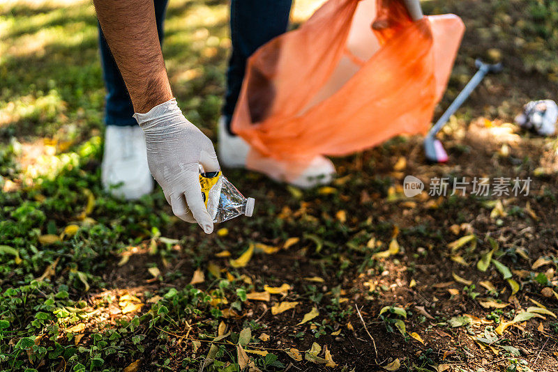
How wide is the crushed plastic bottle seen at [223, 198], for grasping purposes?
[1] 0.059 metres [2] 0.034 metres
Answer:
[1] 0.059 metres
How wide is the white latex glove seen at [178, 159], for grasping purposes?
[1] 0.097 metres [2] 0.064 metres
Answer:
[1] 0.097 metres
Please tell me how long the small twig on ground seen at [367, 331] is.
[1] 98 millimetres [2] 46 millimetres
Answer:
[1] 98 millimetres
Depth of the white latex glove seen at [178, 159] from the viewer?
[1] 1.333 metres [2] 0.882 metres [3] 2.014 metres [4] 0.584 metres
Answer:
[2] 0.882 metres
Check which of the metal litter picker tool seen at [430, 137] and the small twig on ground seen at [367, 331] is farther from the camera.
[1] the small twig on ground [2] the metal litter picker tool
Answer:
[2] the metal litter picker tool
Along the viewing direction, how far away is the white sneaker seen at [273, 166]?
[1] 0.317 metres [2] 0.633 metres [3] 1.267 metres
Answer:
[3] 1.267 metres
